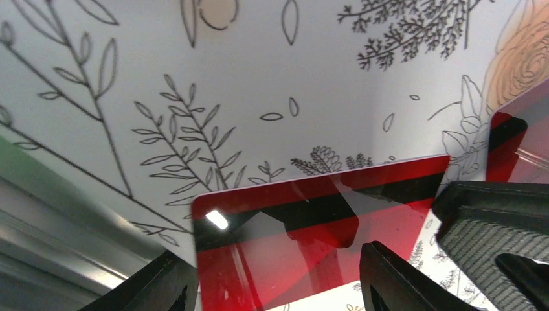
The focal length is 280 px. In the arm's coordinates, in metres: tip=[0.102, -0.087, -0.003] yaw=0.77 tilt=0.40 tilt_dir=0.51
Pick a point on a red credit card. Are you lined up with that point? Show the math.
Red credit card: pixel (283, 232)
Going straight down, the gripper lands at: (281, 256)
Gap right in the image ~ -0.002 m
Gap up in the image ~ 0.016 m
Image right, in the arm's axes = (cos(yaw), sin(yaw)) = (cos(0.77), sin(0.77)) = (0.718, 0.696)
Image up, in the arm's axes = (-sin(yaw), cos(yaw)) = (-0.696, 0.718)
Move = gap right * image right + gap up * image up = -0.002 * (0.718, 0.696) + 0.016 * (-0.696, 0.718) = (-0.013, 0.010) m
Goal = tip + move = (0.102, -0.087) + (-0.013, 0.010) = (0.089, -0.077) m
Length of the move = sqrt((-0.013)**2 + 0.010**2) = 0.016 m
Lined up (within 0.02 m)? 0.016 < 0.02, so yes
